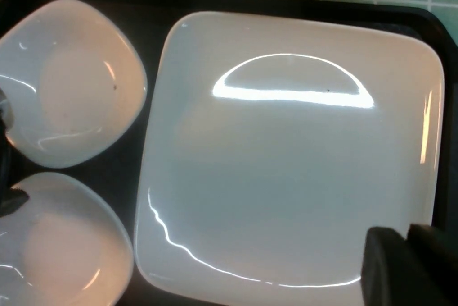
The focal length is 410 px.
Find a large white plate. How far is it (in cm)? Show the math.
Position in the image: (291, 157)
Edge pixels: (144, 149), (435, 181)
Size in pixels = sqrt((435 - 144)^2 + (181 - 149)^2) = 293 px
Physical size: about 24.2 cm
Depth = focal length * physical size / size in pixels = 410 * 24.2 / 293 = 33.9 cm
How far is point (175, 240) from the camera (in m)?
0.34
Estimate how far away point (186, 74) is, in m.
0.35
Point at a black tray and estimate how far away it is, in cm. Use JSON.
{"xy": [143, 10], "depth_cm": 36.3}
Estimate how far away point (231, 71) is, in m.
0.35
